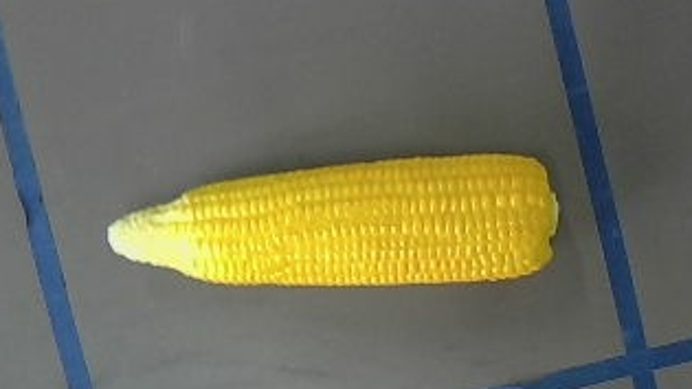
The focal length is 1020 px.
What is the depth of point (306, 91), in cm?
43.8
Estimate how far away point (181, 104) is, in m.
0.437
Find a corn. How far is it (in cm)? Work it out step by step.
Position in the image: (422, 220)
Opposite edges: (108, 238), (556, 213)
Apparent span = √((556 − 108)² + (238 − 213)²) = 449 px
True span ≈ 18.2 cm
Distance from the camera = focal length × true span / apparent span = 1020 × 18.2 / 449 = 41.3 cm
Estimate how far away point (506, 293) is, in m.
0.444
